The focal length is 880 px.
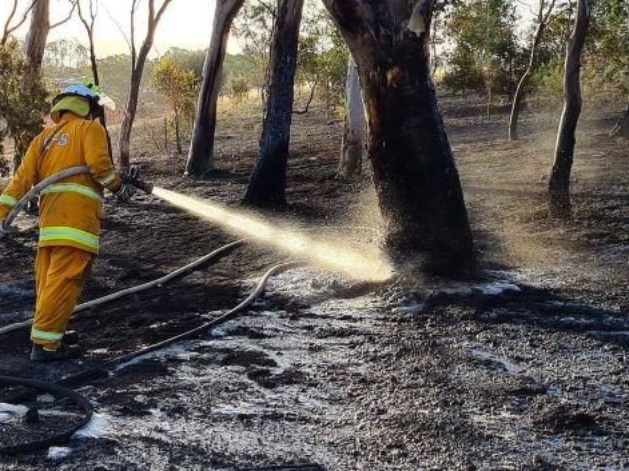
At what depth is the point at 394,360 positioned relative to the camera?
5499 mm

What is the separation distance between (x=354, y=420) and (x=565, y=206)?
19.1 feet

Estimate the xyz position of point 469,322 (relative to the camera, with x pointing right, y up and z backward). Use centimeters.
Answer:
(109, -61, -623)

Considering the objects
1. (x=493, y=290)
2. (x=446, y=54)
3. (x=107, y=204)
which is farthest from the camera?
(x=446, y=54)

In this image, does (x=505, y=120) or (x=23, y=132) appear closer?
(x=23, y=132)

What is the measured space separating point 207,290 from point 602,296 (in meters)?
3.35

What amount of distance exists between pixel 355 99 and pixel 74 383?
1043cm

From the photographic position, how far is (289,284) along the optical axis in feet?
24.9

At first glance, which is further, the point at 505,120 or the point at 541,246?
the point at 505,120

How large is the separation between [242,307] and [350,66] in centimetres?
924

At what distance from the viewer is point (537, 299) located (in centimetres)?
668

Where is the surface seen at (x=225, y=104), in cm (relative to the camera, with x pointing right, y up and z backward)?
(-412, 602, -4046)

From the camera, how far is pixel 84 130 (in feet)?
19.6

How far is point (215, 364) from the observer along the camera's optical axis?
219 inches

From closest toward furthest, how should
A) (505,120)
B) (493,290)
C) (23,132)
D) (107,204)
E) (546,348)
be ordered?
1. (546,348)
2. (493,290)
3. (23,132)
4. (107,204)
5. (505,120)

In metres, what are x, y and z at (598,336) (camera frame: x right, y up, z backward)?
(1.85, -0.66, -5.77)

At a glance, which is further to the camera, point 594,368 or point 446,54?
point 446,54

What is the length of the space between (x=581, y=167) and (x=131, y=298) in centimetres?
841

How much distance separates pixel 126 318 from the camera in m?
7.05

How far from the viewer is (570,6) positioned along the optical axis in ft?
51.8

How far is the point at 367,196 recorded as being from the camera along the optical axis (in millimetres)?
13103

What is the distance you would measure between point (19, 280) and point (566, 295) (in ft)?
17.5

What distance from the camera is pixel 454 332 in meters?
6.02
